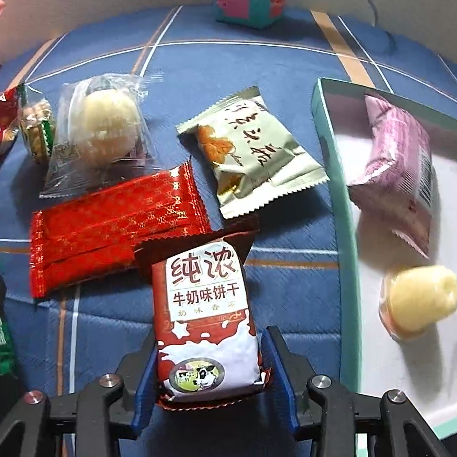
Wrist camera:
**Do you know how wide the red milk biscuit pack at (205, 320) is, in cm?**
~3.9 centimeters

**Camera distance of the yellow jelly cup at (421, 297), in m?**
~0.098 meters

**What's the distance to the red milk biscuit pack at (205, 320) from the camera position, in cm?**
~9.9 centimeters

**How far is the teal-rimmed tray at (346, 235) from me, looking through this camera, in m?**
~0.118 meters

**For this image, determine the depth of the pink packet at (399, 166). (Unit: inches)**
~4.2 inches

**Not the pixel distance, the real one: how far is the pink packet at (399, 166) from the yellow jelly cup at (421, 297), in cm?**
~6.8 centimeters

